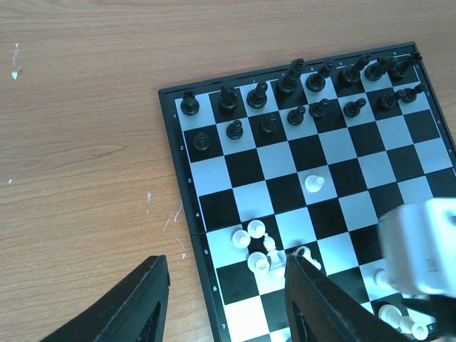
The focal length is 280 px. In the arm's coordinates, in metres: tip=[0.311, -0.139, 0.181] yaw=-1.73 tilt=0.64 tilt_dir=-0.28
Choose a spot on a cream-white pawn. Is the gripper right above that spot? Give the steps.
Cream-white pawn: at (255, 227)
Where the gripper would land: (211, 246)
Gap right in the image ≈ 0.038 m
Gap up in the image ≈ 0.016 m
Image right, in the arm's axes = (cos(yaw), sin(yaw)) = (cos(-1.73), sin(-1.73)) = (-0.159, -0.987)
Image up, in the arm's axes = (-sin(yaw), cos(yaw)) = (0.987, -0.159)
Move = gap right * image right + gap up * image up = 0.038 * (-0.159, -0.987) + 0.016 * (0.987, -0.159) = (0.010, -0.040) m
Goal = tip + move = (0.311, -0.139) + (0.010, -0.040) = (0.321, -0.179) m
Length of the move = sqrt(0.010^2 + (-0.040)^2) = 0.041 m
Lined up (within 0.02 m)? 0.041 >= 0.02, so no
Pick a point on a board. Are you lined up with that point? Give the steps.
Board: at (380, 160)
Where the gripper would land: (211, 246)
Gap right in the image ≈ 0.165 m
Gap up in the image ≈ 0.081 m
Image right, in the arm's axes = (cos(yaw), sin(yaw)) = (cos(-1.73), sin(-1.73)) = (-0.159, -0.987)
Image up, in the arm's axes = (-sin(yaw), cos(yaw)) = (0.987, -0.159)
Move = gap right * image right + gap up * image up = 0.165 * (-0.159, -0.987) + 0.081 * (0.987, -0.159) = (0.054, -0.176) m
Goal = tip + move = (0.311, -0.139) + (0.054, -0.176) = (0.365, -0.315) m
Length of the move = sqrt(0.054^2 + (-0.176)^2) = 0.184 m
Lined up (within 0.02 m)? 0.184 >= 0.02, so no
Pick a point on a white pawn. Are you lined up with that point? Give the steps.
White pawn: at (314, 183)
Where the gripper would land: (211, 246)
Gap right in the image ≈ 0.094 m
Gap up in the image ≈ 0.057 m
Image right, in the arm's axes = (cos(yaw), sin(yaw)) = (cos(-1.73), sin(-1.73)) = (-0.159, -0.987)
Image up, in the arm's axes = (-sin(yaw), cos(yaw)) = (0.987, -0.159)
Move = gap right * image right + gap up * image up = 0.094 * (-0.159, -0.987) + 0.057 * (0.987, -0.159) = (0.041, -0.102) m
Goal = tip + move = (0.311, -0.139) + (0.041, -0.102) = (0.352, -0.241) m
Length of the move = sqrt(0.041^2 + (-0.102)^2) = 0.110 m
Lined up (within 0.02 m)? 0.110 >= 0.02, so no
